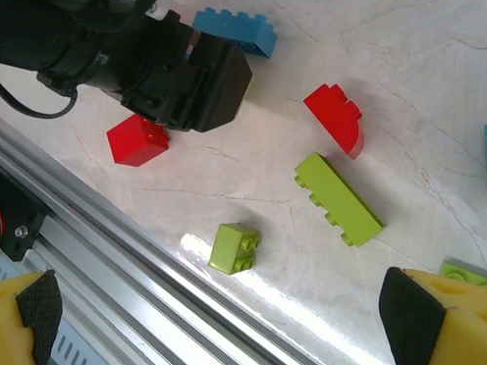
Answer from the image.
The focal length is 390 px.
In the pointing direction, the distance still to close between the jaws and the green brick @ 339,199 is 13.6 centimeters.
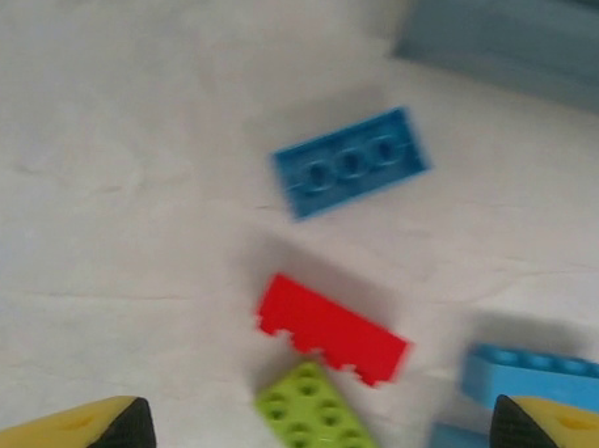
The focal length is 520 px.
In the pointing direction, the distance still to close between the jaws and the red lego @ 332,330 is 10.3 centimeters.
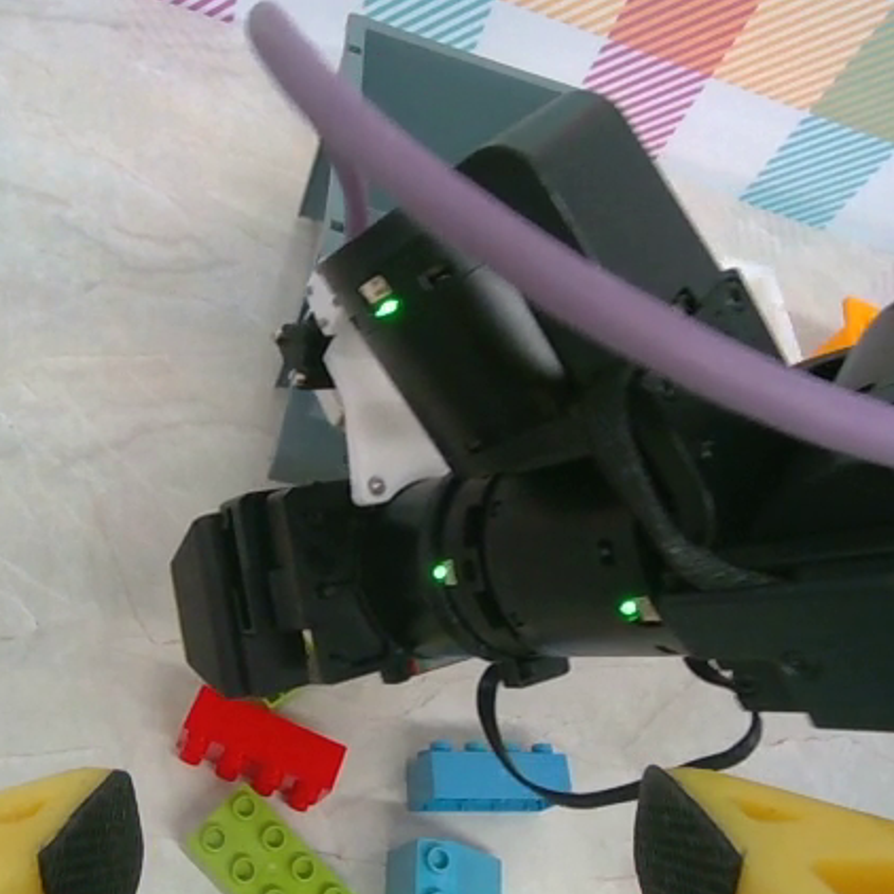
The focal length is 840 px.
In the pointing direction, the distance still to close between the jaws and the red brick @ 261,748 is 18.3 centimeters.
